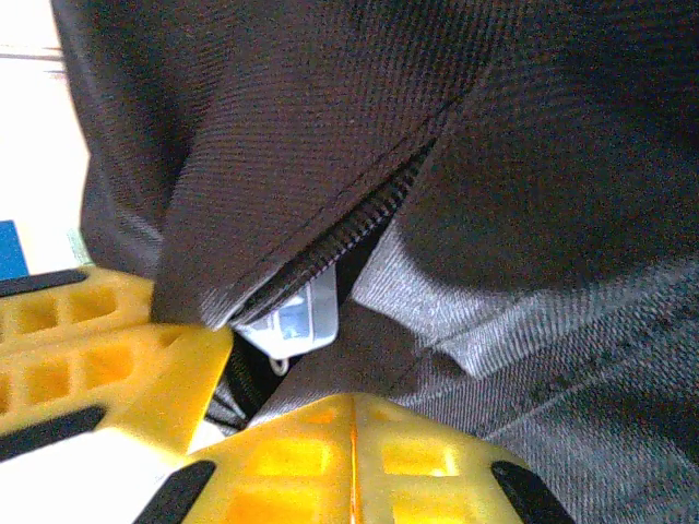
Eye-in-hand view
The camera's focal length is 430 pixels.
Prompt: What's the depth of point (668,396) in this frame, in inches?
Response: I'd say 3.0 in.

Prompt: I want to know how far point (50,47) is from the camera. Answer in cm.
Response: About 63.7 cm.

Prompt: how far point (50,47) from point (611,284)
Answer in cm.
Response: Roughly 81.5 cm in a straight line.

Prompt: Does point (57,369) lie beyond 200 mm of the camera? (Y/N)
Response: N

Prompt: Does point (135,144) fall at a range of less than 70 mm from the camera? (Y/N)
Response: N

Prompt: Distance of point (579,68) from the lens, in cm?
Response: Depth: 6.2 cm.

